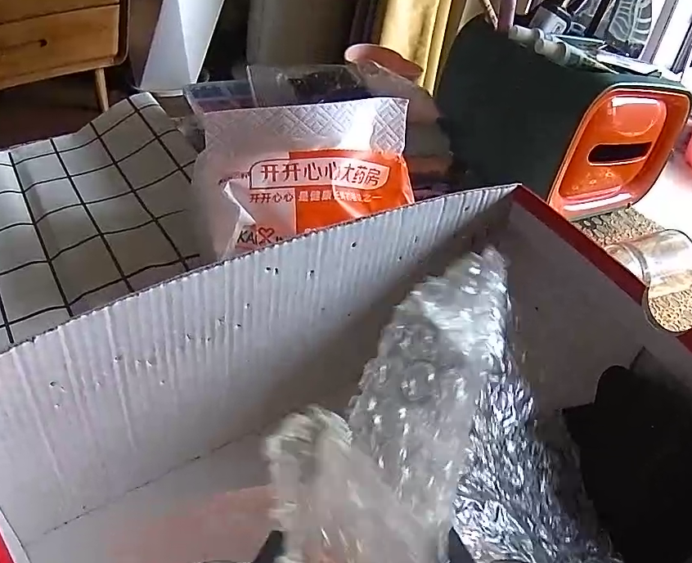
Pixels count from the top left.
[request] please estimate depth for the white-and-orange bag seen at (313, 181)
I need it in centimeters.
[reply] 31.6 cm
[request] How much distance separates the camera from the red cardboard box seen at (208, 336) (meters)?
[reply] 0.215 m
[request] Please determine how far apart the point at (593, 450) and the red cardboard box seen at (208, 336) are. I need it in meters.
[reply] 0.164 m
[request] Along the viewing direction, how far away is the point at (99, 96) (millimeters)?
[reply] 1437 mm
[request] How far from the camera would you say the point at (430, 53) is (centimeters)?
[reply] 149.7 cm
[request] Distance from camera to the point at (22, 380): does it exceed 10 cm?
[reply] Yes
